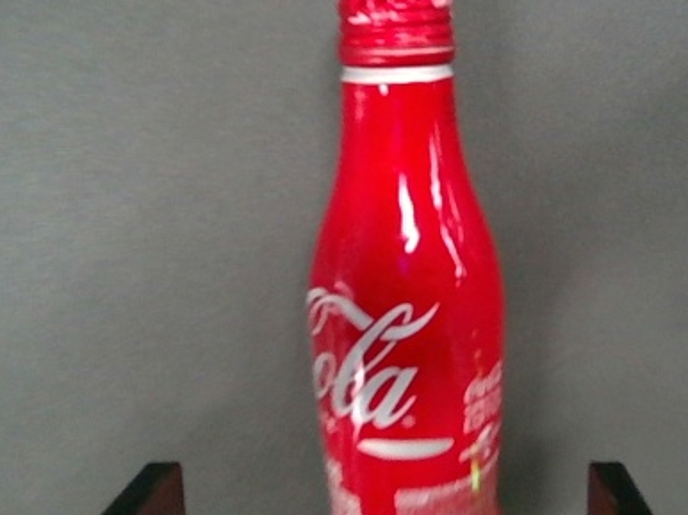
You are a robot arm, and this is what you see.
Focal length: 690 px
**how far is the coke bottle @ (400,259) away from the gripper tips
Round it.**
Around 5 centimetres

